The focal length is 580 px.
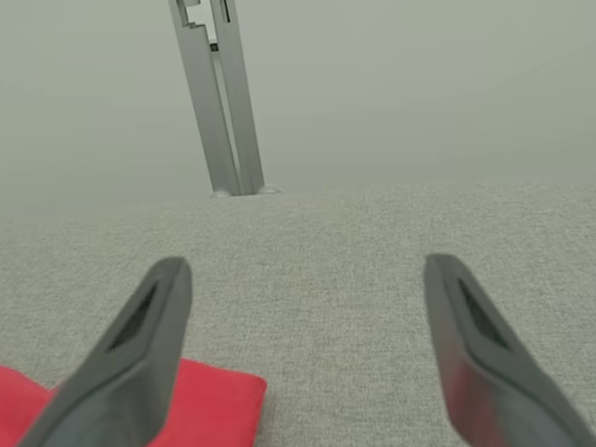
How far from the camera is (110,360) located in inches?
3.31

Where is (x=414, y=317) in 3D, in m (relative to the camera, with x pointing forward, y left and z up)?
(0.317, -0.063, -0.051)

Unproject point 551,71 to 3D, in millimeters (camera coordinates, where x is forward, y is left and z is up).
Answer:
(709, -306, 183)

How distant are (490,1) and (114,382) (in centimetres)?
70.6

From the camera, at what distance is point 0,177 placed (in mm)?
850

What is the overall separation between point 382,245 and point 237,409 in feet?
0.575

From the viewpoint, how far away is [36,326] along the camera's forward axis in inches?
13.87

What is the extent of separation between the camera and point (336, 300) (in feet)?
1.102

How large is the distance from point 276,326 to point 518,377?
0.249m

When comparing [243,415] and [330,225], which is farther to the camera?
[330,225]

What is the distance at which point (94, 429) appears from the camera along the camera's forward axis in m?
0.072

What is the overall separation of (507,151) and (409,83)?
0.520ft

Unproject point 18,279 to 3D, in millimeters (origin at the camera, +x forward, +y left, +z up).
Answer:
(408, 197, -40)

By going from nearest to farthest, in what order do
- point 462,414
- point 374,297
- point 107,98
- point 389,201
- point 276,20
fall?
point 462,414 < point 374,297 < point 389,201 < point 276,20 < point 107,98

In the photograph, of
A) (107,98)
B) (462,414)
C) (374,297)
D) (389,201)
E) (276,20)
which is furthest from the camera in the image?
(107,98)

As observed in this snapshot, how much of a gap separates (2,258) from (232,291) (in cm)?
20.8

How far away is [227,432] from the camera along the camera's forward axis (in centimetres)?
23.7

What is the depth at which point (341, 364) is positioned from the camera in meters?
0.292

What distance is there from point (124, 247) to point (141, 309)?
0.351 metres

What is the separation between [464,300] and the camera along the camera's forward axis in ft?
0.313

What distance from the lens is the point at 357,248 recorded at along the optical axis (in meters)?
0.386

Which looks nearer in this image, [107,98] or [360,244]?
[360,244]

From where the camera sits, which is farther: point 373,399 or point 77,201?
point 77,201
